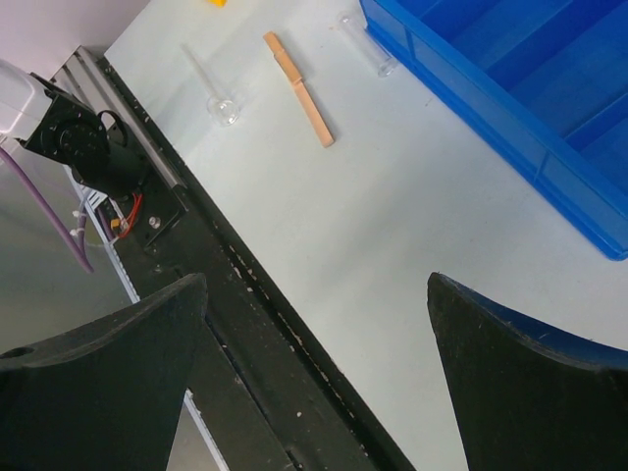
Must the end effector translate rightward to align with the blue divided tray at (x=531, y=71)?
Yes
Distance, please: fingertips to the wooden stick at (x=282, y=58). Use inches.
14.8 inches
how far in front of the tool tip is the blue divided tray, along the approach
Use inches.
9.8 inches
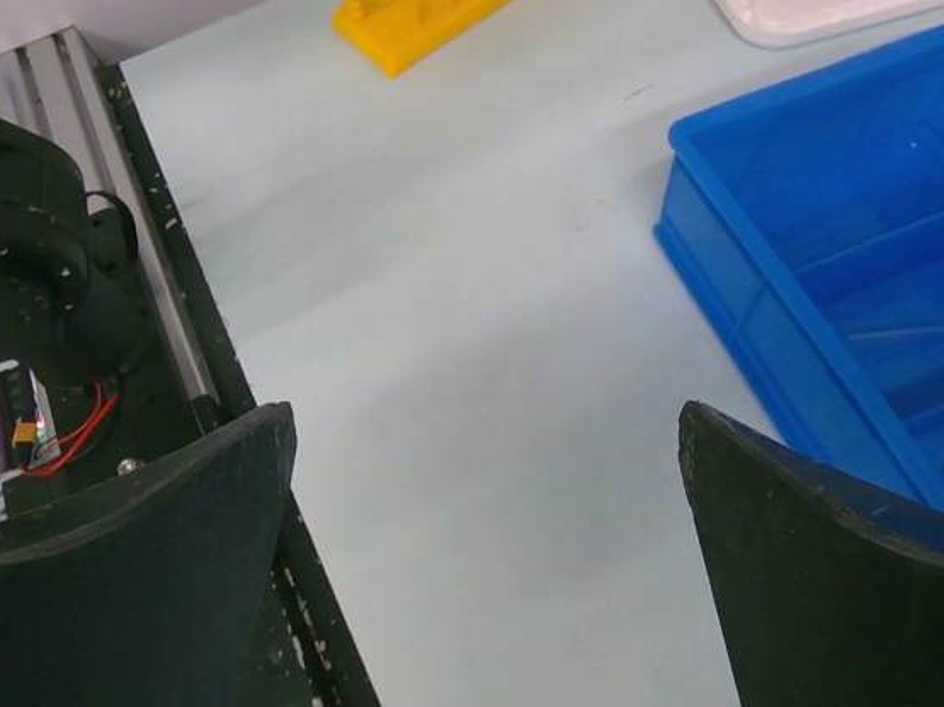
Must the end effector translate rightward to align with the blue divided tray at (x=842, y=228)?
Yes
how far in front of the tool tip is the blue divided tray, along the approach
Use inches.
8.6 inches
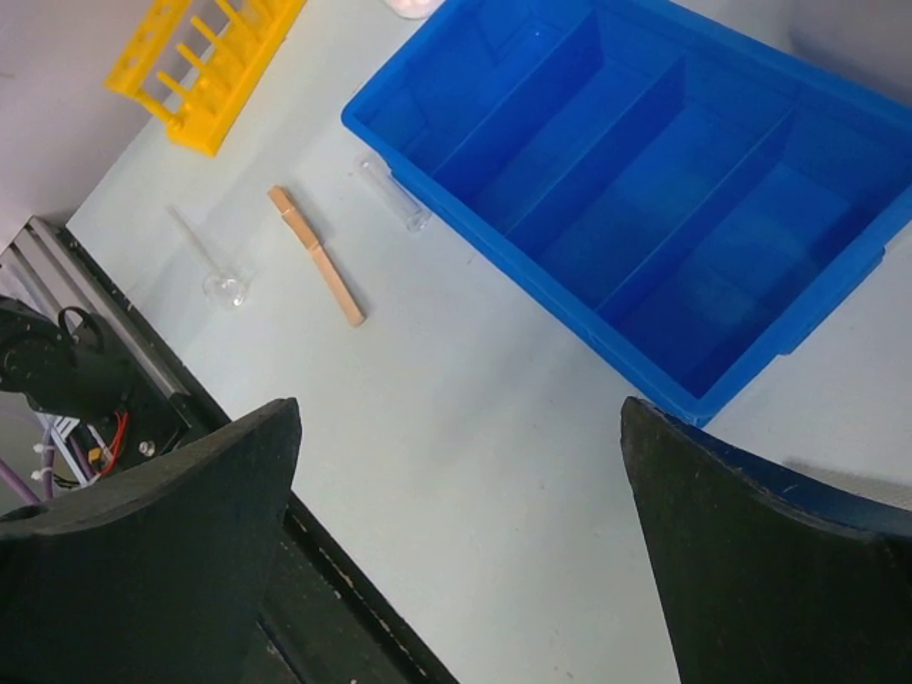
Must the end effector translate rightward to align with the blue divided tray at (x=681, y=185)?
Yes
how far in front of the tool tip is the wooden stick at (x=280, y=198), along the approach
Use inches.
14.1 inches
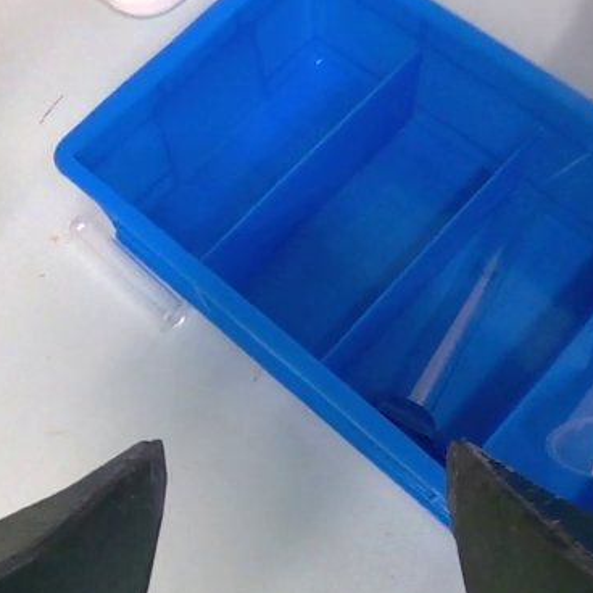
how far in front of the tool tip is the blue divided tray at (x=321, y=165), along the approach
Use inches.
9.3 inches
